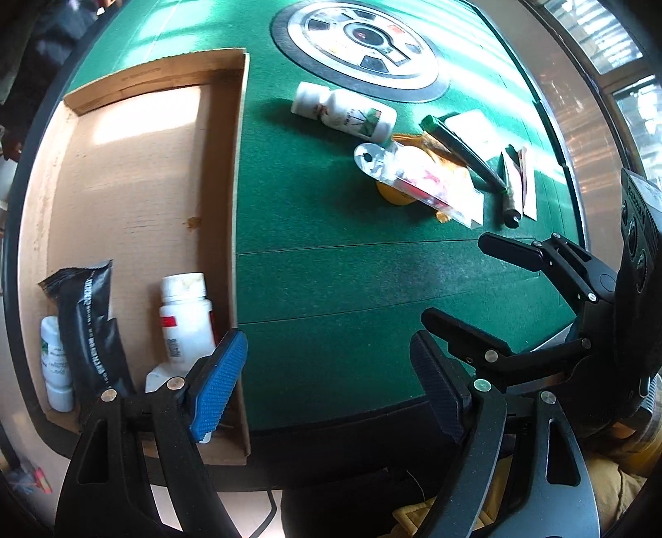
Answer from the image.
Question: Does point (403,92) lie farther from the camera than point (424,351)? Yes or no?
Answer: Yes.

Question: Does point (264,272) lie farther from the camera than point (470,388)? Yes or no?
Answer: Yes.

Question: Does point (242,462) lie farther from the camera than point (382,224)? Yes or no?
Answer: No.

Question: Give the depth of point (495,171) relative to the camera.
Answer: Approximately 8.7 inches.

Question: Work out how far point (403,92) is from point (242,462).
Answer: Approximately 13.2 inches.

